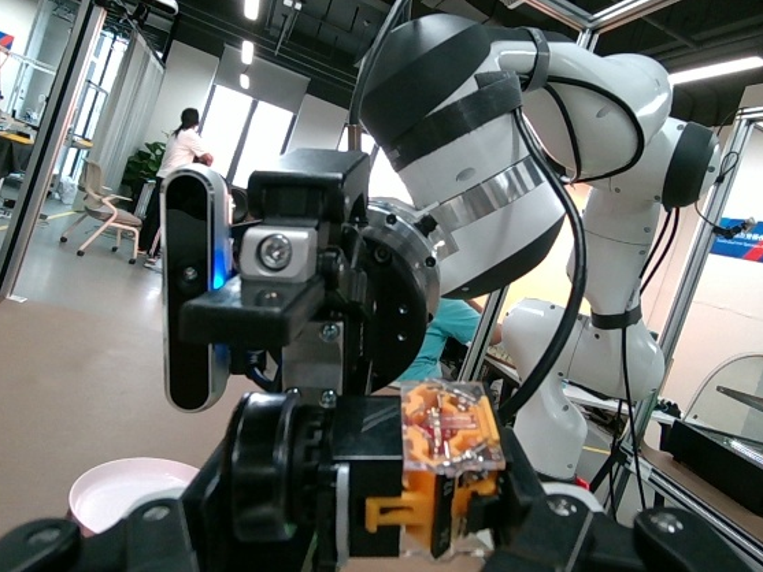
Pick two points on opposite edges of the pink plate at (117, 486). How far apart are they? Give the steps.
Actual size ~ 15.4 cm
Edge pixels: (70, 512), (178, 462)
Size in pixels = sqrt((178 - 70)**2 + (512 - 462)**2) = 119 px
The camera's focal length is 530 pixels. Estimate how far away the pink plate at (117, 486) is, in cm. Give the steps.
Distance = focal length * actual size / size in pixels = 530 * 15.4 / 119 = 68.6 cm
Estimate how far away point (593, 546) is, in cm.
9.6
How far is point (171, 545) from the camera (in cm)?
9.4
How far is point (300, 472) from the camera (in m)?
0.118
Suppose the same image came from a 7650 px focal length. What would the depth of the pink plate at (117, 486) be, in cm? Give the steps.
Distance = focal length * actual size / size in pixels = 7650 * 15.4 / 119 = 990.0 cm
